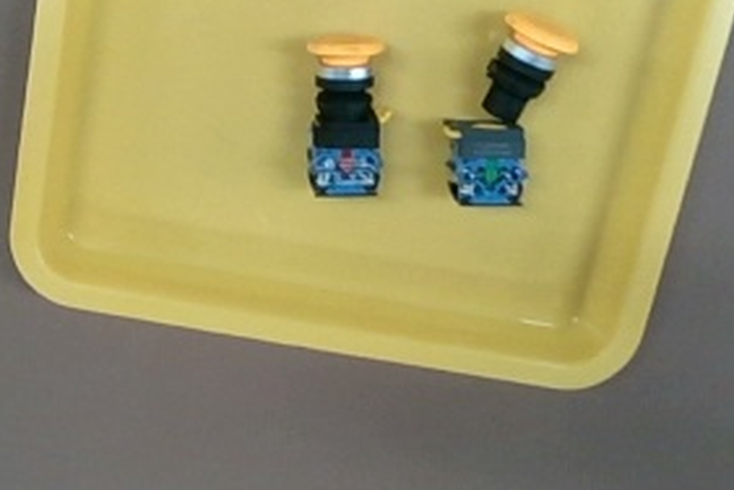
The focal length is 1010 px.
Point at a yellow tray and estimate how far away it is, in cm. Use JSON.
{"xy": [170, 45], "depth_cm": 51.8}
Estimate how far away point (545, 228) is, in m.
0.54
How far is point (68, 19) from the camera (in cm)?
49.2
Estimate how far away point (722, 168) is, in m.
0.53
